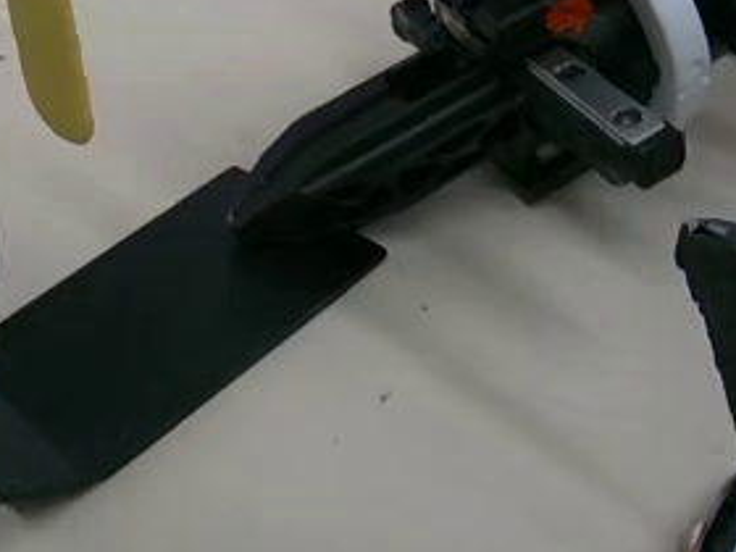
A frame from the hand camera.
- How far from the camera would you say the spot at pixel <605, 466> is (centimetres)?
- 22.3 centimetres
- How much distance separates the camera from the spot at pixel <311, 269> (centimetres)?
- 26.1 centimetres
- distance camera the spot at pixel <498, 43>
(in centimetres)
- 24.7 centimetres
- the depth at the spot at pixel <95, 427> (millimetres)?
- 224 millimetres
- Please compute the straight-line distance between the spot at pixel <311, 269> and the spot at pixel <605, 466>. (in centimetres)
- 8.4 centimetres
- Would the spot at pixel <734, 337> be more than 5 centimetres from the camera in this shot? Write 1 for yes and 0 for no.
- 1
